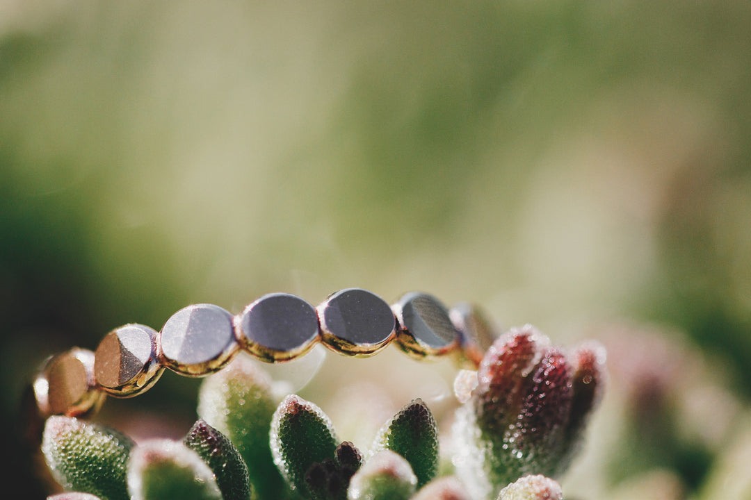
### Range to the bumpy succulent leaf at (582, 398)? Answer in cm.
4.1 cm

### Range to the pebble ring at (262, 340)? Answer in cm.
4.0 cm

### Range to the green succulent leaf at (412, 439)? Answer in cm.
3.8 cm

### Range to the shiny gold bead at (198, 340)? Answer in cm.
4.0 cm

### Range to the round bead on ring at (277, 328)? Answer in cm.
4.0 cm

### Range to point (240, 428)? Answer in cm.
4.2 cm

